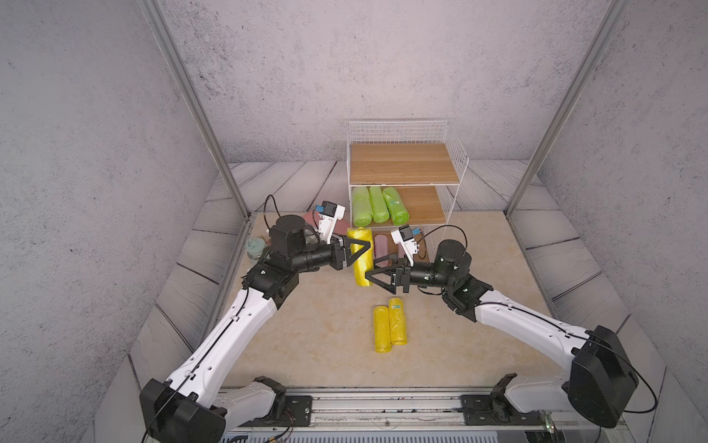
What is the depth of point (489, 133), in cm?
99.8
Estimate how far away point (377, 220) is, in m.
0.850
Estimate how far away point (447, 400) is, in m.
0.775
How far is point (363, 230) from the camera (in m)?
0.650
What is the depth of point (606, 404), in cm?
40.4
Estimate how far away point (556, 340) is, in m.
0.455
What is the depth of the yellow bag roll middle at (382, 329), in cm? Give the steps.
Opposite edges: (381, 305), (383, 353)
Physical span ≈ 14.1 cm
Apparent span = √((383 - 381)² + (353 - 305)²) = 48 px
Focal length ≈ 280 px
Depth = focal length × physical span / apparent span = 280 × 14.1 / 48 = 82.2 cm
